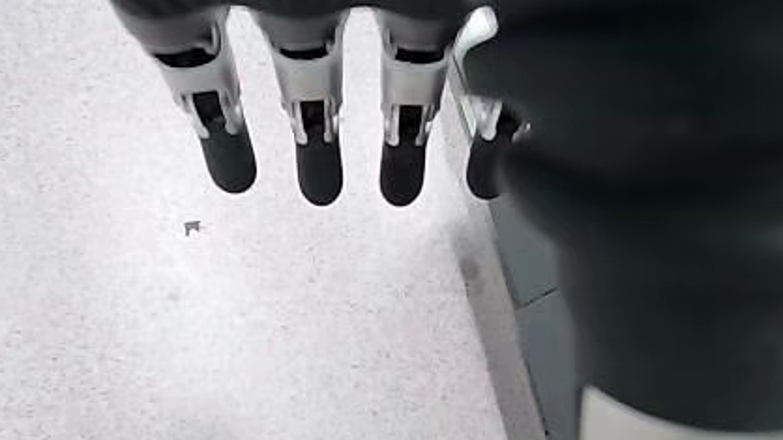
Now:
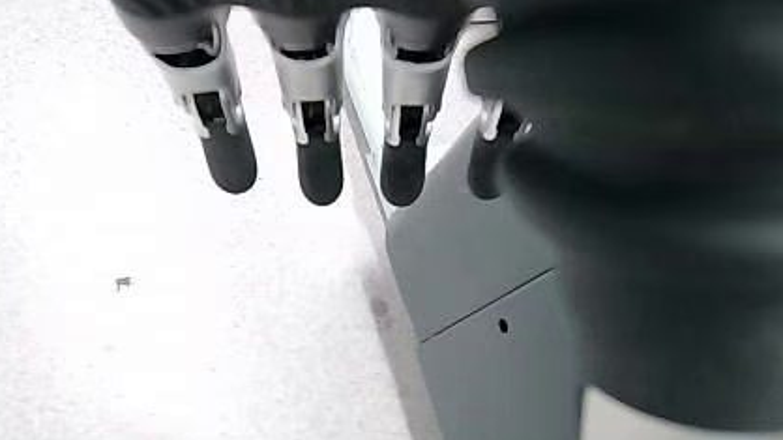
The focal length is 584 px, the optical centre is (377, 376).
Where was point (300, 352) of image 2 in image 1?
[380, 313]
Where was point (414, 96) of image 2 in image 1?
on the gripper
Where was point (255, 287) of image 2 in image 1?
[334, 239]
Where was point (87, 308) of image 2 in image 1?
[153, 251]
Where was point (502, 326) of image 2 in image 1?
hidden
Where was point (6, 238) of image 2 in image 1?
[73, 172]
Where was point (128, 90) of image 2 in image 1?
hidden
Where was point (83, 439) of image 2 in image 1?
[143, 393]
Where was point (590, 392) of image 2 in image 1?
on the gripper
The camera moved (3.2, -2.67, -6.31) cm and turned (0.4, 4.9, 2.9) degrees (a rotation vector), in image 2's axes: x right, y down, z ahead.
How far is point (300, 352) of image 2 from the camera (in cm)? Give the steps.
Same point in image 1: (380, 313)
Lens distortion: small
Corrected for the turn = (380, 313) rotated by (-0.4, -4.9, -2.9) degrees = (327, 318)
Disparity in y = 318 − 352 = -34 px
Pixels from centre = 318 − 376 = -58 px
Depth = (focal length × move down − pixels from centre × move ahead) / disparity = (584 × (-2.67) − (-58) × (-6.31)) / (-34) = (-1559.28 − 365.98) / (-34) = -1925.26 / (-34) = 56.6 cm
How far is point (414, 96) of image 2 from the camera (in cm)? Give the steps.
Same point in image 1: it moves with the camera, so can't triangulate
Estimated depth ≈ 15.1 cm
